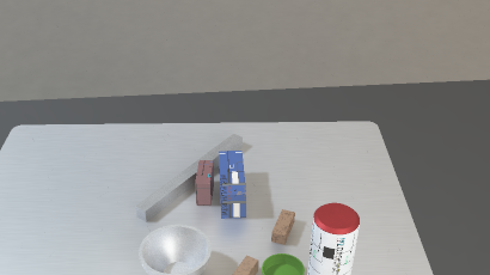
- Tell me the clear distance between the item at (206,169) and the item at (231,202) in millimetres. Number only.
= 9
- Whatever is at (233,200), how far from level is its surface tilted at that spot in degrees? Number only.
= 89
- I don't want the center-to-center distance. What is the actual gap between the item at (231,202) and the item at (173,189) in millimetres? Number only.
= 16
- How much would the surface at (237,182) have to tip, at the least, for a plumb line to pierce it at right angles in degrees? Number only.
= 0
